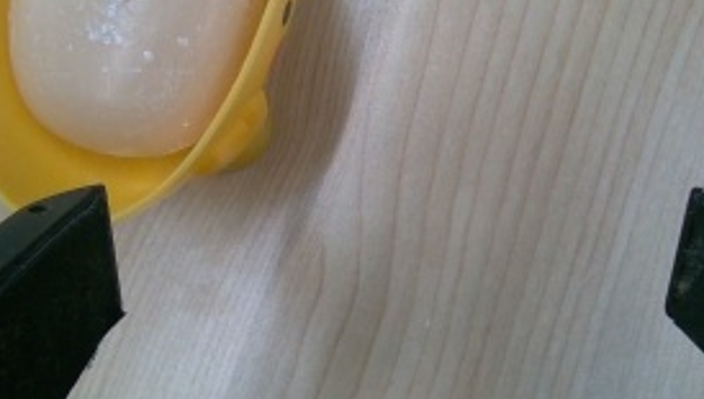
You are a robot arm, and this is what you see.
Operator: So how far is point (617, 91) from the pale soap at pixel (137, 9)? In inches, please.
Robot: 4.9
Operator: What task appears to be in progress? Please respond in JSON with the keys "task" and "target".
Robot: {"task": "apparently approaching an item to manipulate it", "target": "unclear; possibly the yellow dish or the pale object in it"}
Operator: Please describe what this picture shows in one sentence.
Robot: A yellow plastic dish holding a pale, smooth, rounded object rests on a light wood-grained surface, with two black gripper fingers visible at the left and right edges.
Operator: Give me the range from the camera to point (617, 91). In inches, please.
Robot: 6.1
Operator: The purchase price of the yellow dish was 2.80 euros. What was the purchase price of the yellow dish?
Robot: 2.80 euros
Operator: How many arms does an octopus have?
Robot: Eight arms
